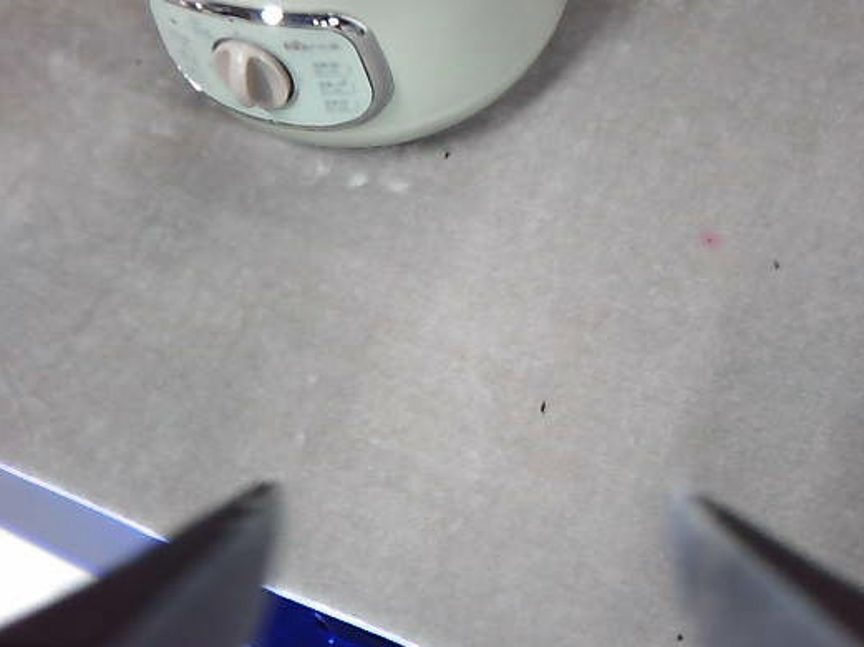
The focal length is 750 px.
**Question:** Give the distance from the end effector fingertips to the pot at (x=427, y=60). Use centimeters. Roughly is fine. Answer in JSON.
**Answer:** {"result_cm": 29}

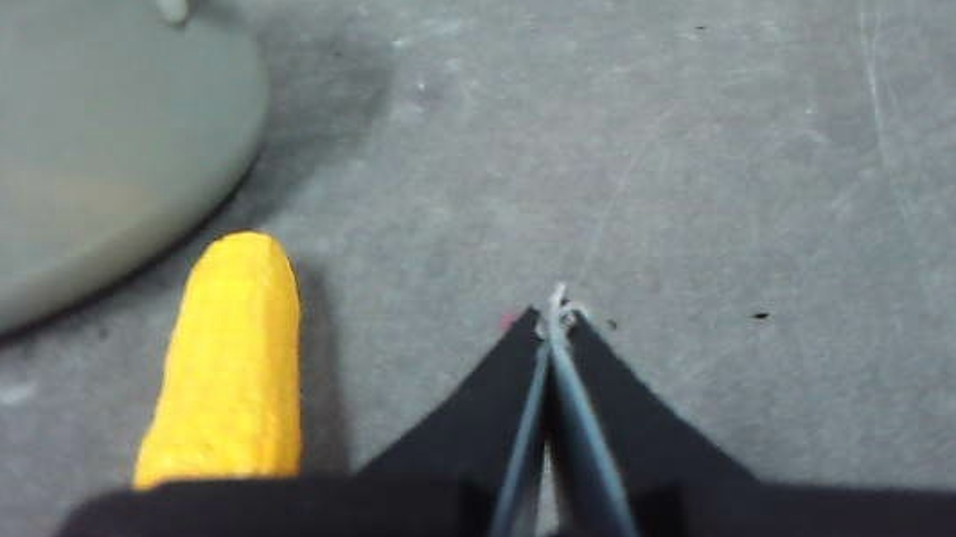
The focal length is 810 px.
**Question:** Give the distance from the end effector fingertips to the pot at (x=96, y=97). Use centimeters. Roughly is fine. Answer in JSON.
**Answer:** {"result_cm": 23}

